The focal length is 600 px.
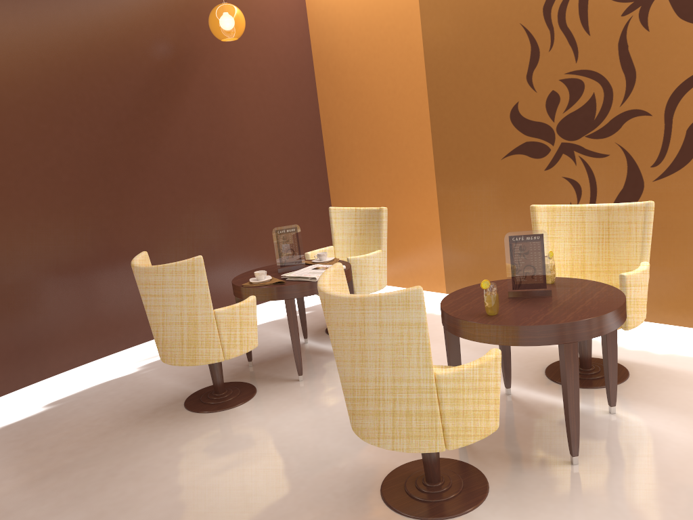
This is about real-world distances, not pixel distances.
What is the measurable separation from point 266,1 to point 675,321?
4.53 metres

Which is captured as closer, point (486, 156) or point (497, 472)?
point (497, 472)

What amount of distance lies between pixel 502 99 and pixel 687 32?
1.34 meters

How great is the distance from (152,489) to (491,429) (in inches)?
66.8

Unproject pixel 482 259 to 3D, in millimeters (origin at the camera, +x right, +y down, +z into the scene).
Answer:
(1155, -3, 5085)

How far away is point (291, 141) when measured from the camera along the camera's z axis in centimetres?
610

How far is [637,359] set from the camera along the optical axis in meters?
3.76

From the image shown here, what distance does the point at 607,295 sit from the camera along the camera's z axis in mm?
2869

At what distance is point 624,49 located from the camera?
12.6 ft

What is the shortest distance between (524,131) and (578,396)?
248cm

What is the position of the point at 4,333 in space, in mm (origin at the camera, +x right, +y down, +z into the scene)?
(-2422, 520, 4249)

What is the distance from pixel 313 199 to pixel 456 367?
4288 millimetres

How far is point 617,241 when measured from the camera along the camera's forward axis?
3665mm

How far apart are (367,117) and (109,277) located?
276 cm

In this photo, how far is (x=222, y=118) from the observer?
557 centimetres

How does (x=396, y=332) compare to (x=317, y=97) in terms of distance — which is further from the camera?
(x=317, y=97)

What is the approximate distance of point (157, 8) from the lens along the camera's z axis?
16.7 ft

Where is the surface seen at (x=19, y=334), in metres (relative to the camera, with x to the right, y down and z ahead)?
(-2.36, 0.54, 4.33)

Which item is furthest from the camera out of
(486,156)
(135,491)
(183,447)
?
(486,156)

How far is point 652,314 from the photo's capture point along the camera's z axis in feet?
13.4

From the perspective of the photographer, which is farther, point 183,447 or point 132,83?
point 132,83

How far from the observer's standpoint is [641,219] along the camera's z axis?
11.3ft

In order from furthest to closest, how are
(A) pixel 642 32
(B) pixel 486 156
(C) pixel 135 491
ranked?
(B) pixel 486 156 > (A) pixel 642 32 > (C) pixel 135 491
